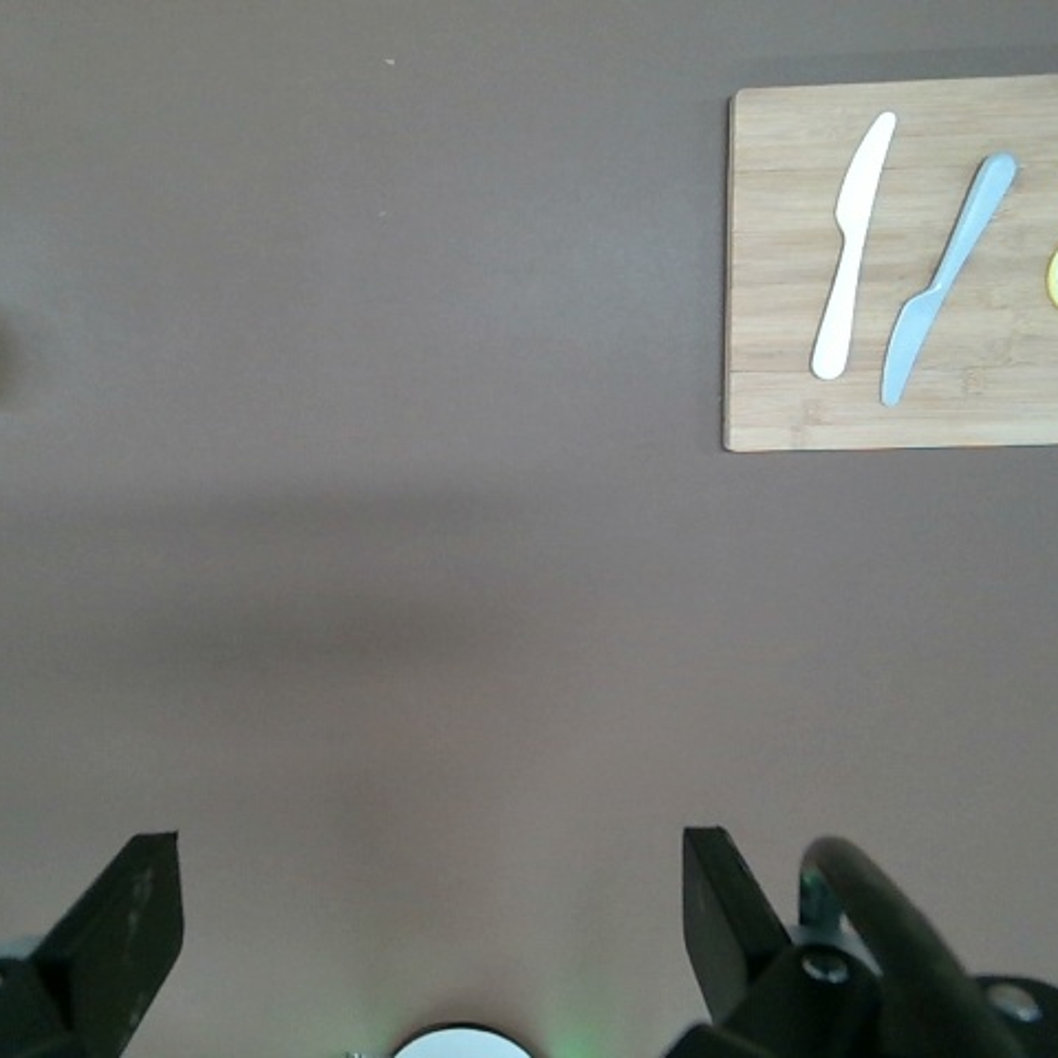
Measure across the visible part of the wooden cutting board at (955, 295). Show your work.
True size ≈ 23.8 cm
Endpoints: (951, 82), (959, 443)
Size in the image = √((959 − 951)² + (443 − 82)²) = 361 px
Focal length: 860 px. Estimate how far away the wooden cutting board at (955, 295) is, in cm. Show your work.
Distance from the camera = focal length × true size / size in the image = 860 × 23.8 / 361 = 56.7 cm
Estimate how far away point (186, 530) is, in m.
0.641
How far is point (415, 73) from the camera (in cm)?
57.5
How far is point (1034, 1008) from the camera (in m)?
0.092
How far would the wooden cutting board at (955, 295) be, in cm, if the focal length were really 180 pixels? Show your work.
Distance from the camera = focal length × true size / size in the image = 180 × 23.8 / 361 = 11.9 cm
